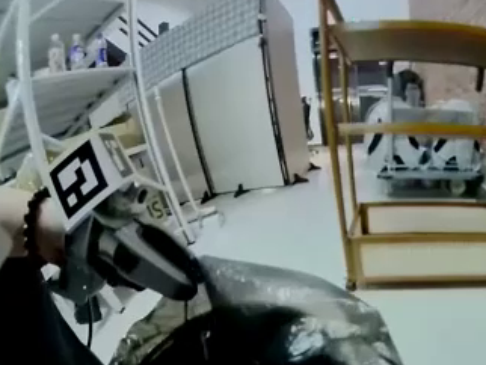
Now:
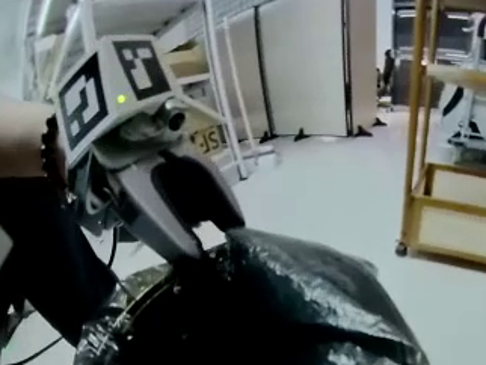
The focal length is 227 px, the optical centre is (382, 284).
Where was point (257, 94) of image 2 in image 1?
[193, 155]
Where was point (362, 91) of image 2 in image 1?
[293, 138]
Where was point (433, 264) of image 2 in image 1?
[383, 291]
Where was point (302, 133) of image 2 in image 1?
[241, 188]
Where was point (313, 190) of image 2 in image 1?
[260, 245]
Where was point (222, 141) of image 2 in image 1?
[165, 208]
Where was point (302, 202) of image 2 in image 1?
[252, 258]
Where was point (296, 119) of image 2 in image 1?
[233, 176]
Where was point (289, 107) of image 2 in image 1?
[225, 165]
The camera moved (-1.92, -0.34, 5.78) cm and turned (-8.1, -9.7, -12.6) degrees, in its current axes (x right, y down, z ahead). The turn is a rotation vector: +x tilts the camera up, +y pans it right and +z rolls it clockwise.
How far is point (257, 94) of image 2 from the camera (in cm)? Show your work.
Same point in image 1: (193, 155)
Lens distortion: too large to triangulate
Estimated depth ~ 165.0 cm
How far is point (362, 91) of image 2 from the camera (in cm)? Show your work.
Same point in image 1: (293, 138)
Lens distortion: too large to triangulate
Estimated depth ~ 168.6 cm
